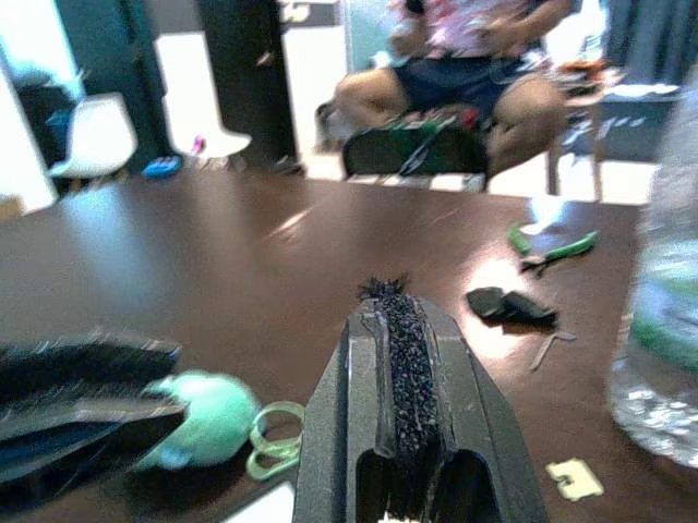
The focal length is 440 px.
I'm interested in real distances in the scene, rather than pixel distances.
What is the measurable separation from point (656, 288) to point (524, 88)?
925 millimetres

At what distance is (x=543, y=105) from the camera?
979 mm

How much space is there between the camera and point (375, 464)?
67 millimetres

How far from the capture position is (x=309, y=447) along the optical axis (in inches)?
2.73

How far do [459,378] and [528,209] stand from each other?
53.0 cm

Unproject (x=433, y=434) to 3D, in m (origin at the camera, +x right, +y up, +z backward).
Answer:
(0.013, -0.028, -0.069)

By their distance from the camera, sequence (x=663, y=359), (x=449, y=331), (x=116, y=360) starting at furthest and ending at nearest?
(x=663, y=359) → (x=116, y=360) → (x=449, y=331)

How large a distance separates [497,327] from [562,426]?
0.341 feet

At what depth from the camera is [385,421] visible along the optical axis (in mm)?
70

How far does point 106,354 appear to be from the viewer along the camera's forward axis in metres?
0.16

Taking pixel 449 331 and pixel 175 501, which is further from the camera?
pixel 175 501

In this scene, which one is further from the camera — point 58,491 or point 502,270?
point 502,270

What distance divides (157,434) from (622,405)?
0.26 meters

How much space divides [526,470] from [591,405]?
258 millimetres

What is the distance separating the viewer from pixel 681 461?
24.2 centimetres

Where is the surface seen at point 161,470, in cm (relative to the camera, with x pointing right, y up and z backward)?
(-11.2, -12.9, -26.6)

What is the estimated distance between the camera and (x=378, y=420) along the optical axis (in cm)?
7.0

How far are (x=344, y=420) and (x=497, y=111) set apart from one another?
1161mm

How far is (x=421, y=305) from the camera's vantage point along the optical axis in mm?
96

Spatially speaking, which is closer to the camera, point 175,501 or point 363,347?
point 363,347

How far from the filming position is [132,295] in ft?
1.54

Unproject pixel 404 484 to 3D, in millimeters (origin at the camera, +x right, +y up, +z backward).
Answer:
(9, -35, -68)

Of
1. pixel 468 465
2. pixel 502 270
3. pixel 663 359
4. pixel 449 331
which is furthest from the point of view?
pixel 502 270
